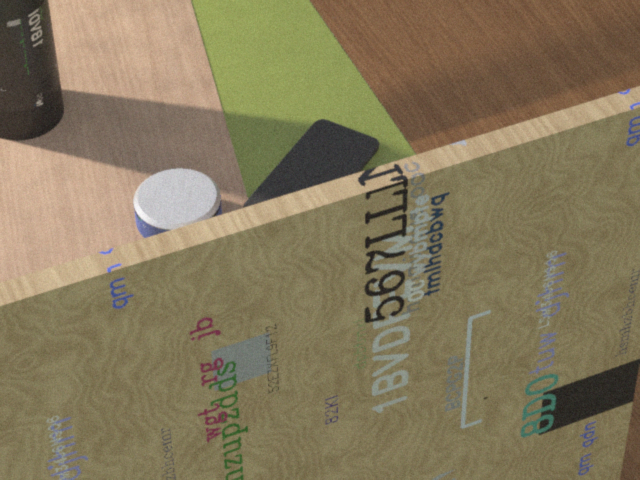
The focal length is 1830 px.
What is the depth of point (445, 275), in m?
1.354
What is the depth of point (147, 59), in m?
1.979
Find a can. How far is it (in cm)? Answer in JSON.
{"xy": [175, 201], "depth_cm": 177.4}
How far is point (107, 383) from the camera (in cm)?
128.0
